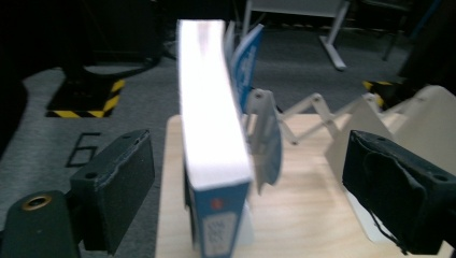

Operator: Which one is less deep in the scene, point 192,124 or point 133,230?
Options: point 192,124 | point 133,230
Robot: point 192,124
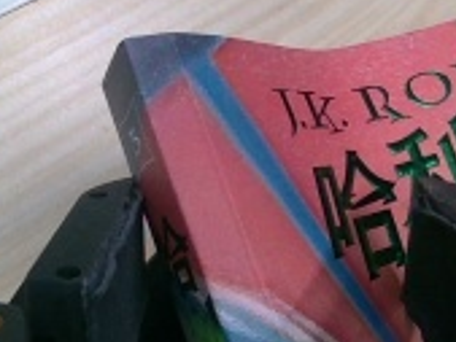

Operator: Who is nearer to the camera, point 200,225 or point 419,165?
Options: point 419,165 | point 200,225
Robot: point 200,225
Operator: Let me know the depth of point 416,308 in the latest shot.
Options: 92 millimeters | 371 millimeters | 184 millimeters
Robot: 92 millimeters
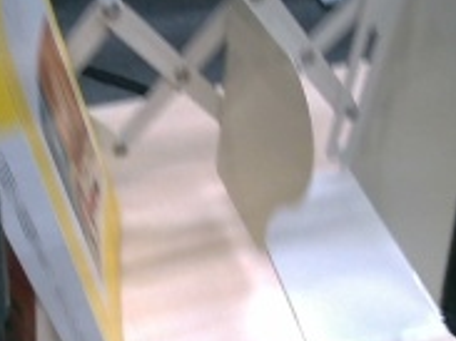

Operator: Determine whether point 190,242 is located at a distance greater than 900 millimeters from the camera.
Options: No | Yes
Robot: No
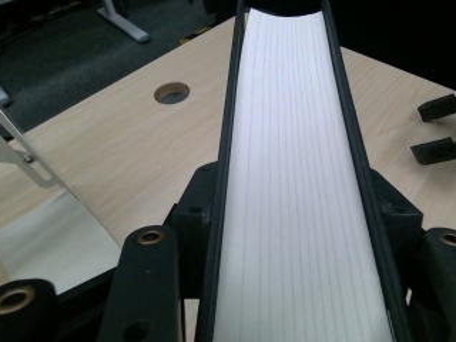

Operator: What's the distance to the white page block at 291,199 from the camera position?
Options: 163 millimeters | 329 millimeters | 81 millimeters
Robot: 81 millimeters
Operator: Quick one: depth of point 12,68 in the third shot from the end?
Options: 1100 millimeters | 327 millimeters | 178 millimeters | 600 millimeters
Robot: 178 millimeters
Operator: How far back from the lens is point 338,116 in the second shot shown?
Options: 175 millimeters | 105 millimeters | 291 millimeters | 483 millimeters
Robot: 105 millimeters
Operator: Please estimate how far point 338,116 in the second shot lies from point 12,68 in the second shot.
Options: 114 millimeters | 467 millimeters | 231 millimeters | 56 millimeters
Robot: 114 millimeters
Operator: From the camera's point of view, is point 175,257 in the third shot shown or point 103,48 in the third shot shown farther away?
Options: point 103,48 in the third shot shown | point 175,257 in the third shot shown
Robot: point 103,48 in the third shot shown
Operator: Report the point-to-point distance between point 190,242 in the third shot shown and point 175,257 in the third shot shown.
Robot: 15 millimeters
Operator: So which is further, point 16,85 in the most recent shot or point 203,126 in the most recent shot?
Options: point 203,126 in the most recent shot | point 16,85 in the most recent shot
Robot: point 16,85 in the most recent shot
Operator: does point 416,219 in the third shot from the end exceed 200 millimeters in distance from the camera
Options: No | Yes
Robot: No
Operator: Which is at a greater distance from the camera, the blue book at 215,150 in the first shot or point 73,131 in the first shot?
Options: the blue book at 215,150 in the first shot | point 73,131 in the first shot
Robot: point 73,131 in the first shot
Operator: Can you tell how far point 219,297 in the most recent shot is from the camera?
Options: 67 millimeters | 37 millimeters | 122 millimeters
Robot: 67 millimeters
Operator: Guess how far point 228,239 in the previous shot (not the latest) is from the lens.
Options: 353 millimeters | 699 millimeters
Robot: 353 millimeters
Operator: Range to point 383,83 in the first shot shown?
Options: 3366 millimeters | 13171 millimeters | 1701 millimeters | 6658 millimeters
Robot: 1701 millimeters
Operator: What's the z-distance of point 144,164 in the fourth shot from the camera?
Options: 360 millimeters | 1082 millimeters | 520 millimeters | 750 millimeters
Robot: 360 millimeters
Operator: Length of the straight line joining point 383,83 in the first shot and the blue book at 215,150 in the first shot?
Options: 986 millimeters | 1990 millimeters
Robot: 1990 millimeters
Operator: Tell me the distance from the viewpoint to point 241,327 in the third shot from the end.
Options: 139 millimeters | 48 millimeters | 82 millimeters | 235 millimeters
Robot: 82 millimeters
